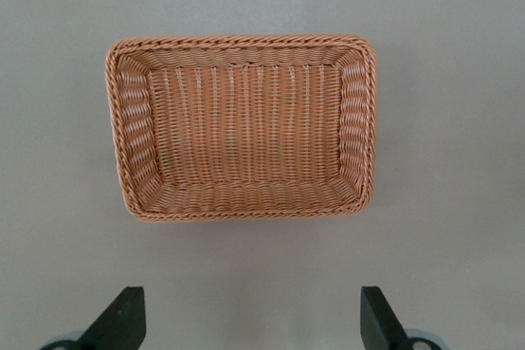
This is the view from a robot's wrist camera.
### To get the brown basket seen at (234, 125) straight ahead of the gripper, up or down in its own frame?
up

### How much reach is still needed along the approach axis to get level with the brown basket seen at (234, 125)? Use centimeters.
37.7 centimeters

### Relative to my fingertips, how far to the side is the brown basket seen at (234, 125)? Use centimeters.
left: 5.2 centimeters

